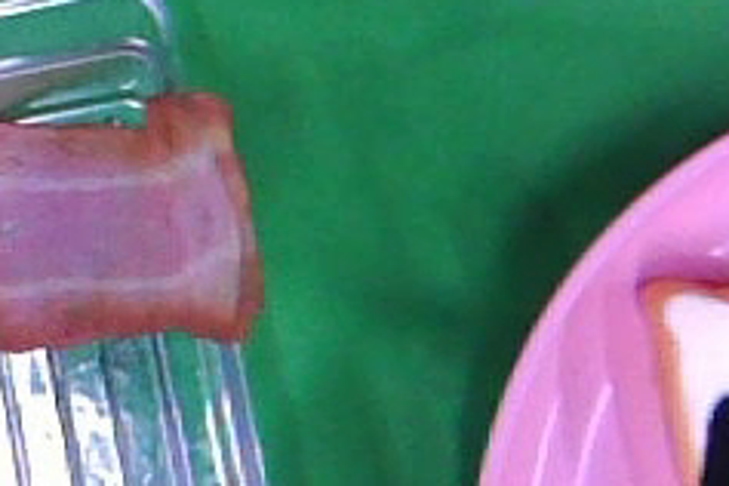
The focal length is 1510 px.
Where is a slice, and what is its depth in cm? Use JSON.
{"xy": [72, 232], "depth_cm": 32.1}
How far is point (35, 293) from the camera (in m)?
0.321
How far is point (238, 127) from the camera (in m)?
0.330
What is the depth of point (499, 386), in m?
0.324
